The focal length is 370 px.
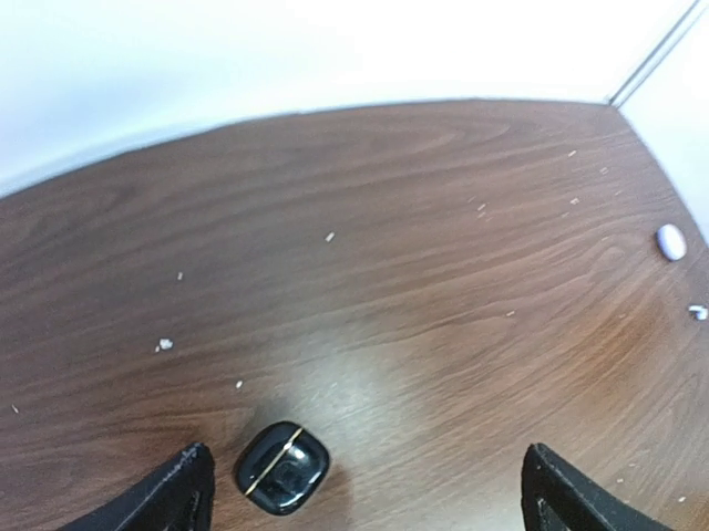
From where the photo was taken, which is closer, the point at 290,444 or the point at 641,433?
the point at 290,444

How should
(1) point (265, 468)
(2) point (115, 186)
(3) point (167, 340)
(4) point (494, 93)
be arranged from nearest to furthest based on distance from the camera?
1. (1) point (265, 468)
2. (3) point (167, 340)
3. (2) point (115, 186)
4. (4) point (494, 93)

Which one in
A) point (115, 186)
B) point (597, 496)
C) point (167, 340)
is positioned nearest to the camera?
point (597, 496)

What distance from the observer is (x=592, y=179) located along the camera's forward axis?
394 mm

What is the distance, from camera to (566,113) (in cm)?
44.9

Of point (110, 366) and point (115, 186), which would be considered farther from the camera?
point (115, 186)

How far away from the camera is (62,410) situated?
177 millimetres

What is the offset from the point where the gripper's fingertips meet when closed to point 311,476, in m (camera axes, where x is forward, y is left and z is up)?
(0.092, 0.030, -0.057)

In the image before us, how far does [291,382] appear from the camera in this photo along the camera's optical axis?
0.225 meters

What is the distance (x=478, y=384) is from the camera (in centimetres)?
25.3

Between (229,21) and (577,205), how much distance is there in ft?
1.263

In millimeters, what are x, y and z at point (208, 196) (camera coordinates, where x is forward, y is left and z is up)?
(264, 118, 62)

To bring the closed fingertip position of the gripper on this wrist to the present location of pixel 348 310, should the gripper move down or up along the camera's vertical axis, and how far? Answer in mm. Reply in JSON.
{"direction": "up", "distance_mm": 30}

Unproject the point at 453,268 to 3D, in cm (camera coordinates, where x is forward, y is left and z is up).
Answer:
(28.7, -7.0, 0.7)

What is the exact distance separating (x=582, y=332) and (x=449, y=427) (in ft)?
0.523

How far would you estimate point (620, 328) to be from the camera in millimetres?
310

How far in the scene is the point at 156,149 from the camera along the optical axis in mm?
270

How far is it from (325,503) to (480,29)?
45.3cm

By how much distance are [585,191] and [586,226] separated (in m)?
0.056

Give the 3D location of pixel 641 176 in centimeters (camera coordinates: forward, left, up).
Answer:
(44.7, -42.4, 15.4)

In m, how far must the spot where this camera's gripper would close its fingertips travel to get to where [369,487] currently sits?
0.139

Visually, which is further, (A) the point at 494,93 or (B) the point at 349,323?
(A) the point at 494,93

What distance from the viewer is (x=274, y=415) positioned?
21.4cm

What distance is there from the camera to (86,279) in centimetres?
21.5

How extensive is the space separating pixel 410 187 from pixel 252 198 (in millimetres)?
132

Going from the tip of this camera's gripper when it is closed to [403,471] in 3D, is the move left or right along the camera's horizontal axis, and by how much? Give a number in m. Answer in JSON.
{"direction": "right", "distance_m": 0.024}

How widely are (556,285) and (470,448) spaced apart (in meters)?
0.168
